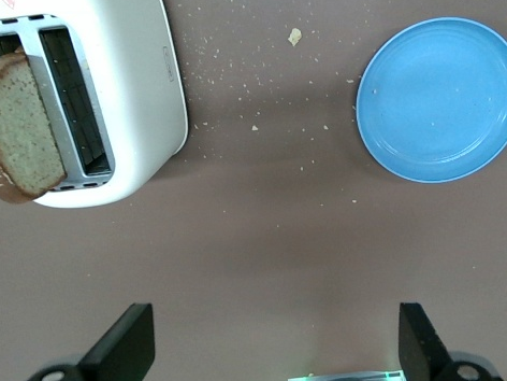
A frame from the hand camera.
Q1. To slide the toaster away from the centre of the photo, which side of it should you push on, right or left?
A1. right

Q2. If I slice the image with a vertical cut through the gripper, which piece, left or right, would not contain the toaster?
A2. right

